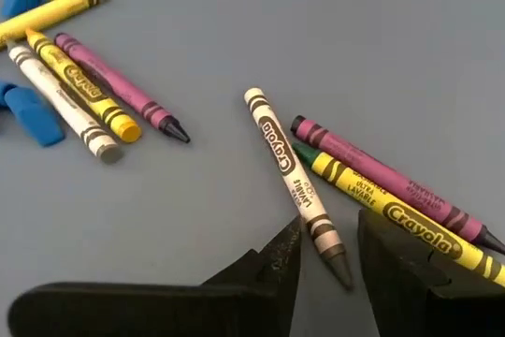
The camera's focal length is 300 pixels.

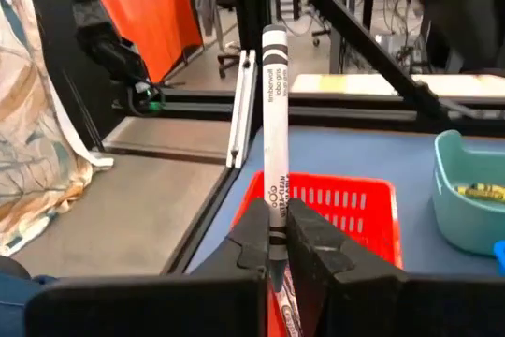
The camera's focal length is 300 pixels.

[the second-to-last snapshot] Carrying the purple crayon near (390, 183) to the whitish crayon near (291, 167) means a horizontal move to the left in the frame.
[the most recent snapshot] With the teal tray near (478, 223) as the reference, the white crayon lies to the left in the picture.
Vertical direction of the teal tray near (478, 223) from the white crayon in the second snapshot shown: down
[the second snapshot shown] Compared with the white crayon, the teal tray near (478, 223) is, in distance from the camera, farther.
